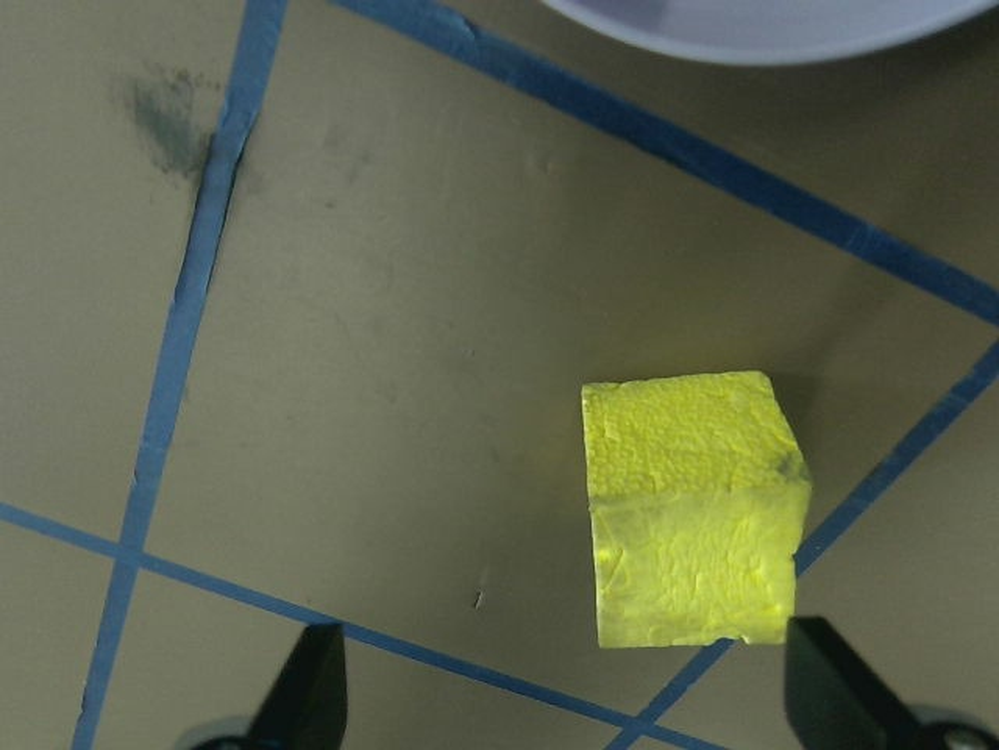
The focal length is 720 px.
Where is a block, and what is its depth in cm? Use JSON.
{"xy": [693, 508], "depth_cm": 18.1}
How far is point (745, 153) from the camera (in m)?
0.191
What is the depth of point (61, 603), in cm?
30.7
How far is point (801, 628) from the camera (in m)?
0.137
